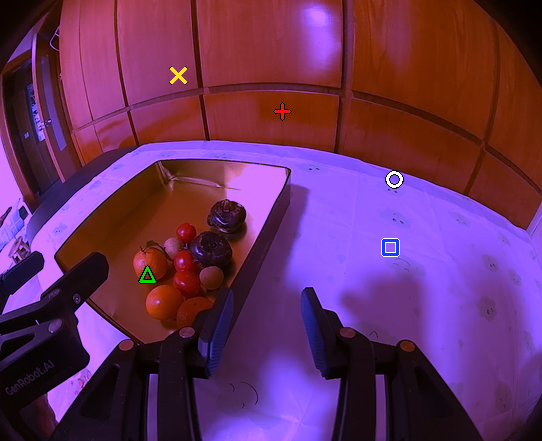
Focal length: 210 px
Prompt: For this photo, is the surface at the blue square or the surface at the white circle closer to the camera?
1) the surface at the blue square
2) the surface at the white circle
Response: 1) the surface at the blue square

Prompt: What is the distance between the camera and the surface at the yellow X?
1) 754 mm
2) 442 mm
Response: 2) 442 mm

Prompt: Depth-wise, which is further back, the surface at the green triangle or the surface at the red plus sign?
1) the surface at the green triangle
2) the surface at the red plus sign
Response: 2) the surface at the red plus sign

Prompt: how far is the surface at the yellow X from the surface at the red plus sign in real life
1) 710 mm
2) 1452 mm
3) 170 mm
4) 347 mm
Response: 4) 347 mm

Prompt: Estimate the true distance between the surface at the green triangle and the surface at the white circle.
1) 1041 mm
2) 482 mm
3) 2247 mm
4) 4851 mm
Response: 2) 482 mm

